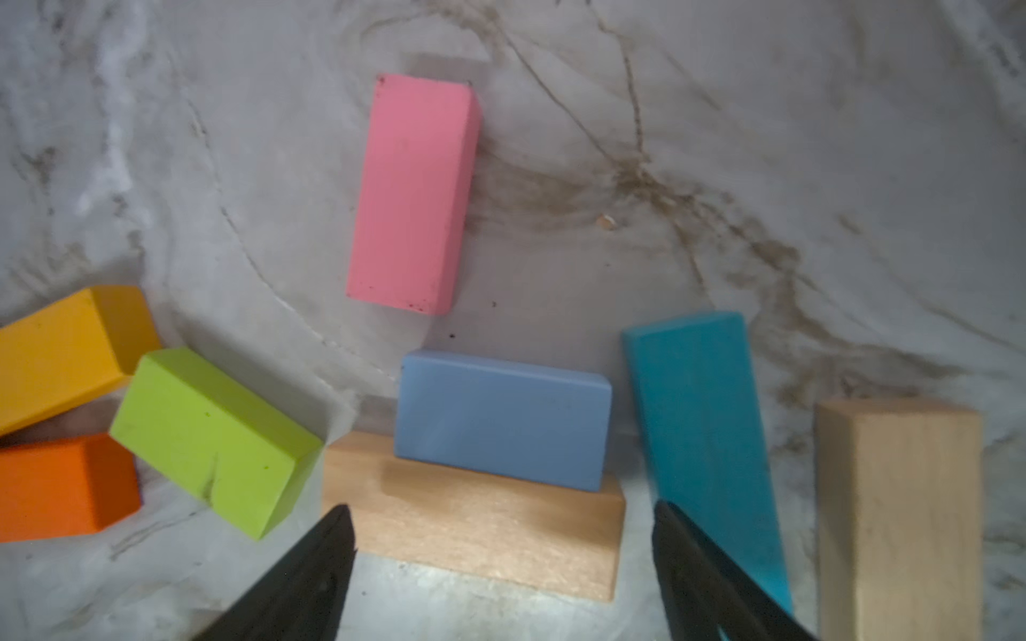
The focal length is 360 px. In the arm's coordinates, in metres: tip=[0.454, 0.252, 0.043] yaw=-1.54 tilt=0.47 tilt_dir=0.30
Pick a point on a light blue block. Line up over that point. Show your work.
Light blue block: pixel (502, 419)
Going straight down, the gripper lands at: (511, 508)
Gap right in the image ≈ -0.002 m
Gap up in the image ≈ 0.024 m
Image right, in the arm's axes = (cos(yaw), sin(yaw)) = (cos(-1.54), sin(-1.54)) = (0.031, -1.000)
Image up, in the arm's axes = (-sin(yaw), cos(yaw)) = (1.000, 0.031)
Move = gap right * image right + gap up * image up = -0.002 * (0.031, -1.000) + 0.024 * (1.000, 0.031) = (0.024, 0.003) m
New position = tip + move = (0.454, 0.252) + (0.024, 0.003) = (0.478, 0.255) m
Distance to move = sqrt(0.024^2 + 0.003^2) = 0.024 m
Lined up to begin with (within 0.02 m)? 0.024 >= 0.02, so no
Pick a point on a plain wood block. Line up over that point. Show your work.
Plain wood block: pixel (471, 528)
Going straight down, the gripper lands at: (511, 508)
Gap right in the image ≈ -0.011 m
Gap up in the image ≈ -0.006 m
Image right, in the arm's axes = (cos(yaw), sin(yaw)) = (cos(-1.54), sin(-1.54)) = (0.031, -1.000)
Image up, in the arm's axes = (-sin(yaw), cos(yaw)) = (1.000, 0.031)
Move = gap right * image right + gap up * image up = -0.011 * (0.031, -1.000) + (-0.006) * (1.000, 0.031) = (-0.006, 0.011) m
New position = tip + move = (0.454, 0.252) + (-0.006, 0.011) = (0.448, 0.263) m
Distance to move = sqrt((-0.006)^2 + 0.011^2) = 0.013 m
Lined up to begin with (within 0.02 m)? 0.013 < 0.02, so yes
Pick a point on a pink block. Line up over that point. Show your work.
Pink block: pixel (414, 193)
Going straight down, the gripper lands at: (511, 508)
Gap right in the image ≈ -0.027 m
Gap up in the image ≈ 0.083 m
Image right, in the arm's axes = (cos(yaw), sin(yaw)) = (cos(-1.54), sin(-1.54)) = (0.031, -1.000)
Image up, in the arm's axes = (-sin(yaw), cos(yaw)) = (1.000, 0.031)
Move = gap right * image right + gap up * image up = -0.027 * (0.031, -1.000) + 0.083 * (1.000, 0.031) = (0.082, 0.030) m
New position = tip + move = (0.454, 0.252) + (0.082, 0.030) = (0.536, 0.282) m
Distance to move = sqrt(0.082^2 + 0.030^2) = 0.087 m
Lined up to begin with (within 0.02 m)? 0.087 >= 0.02, so no
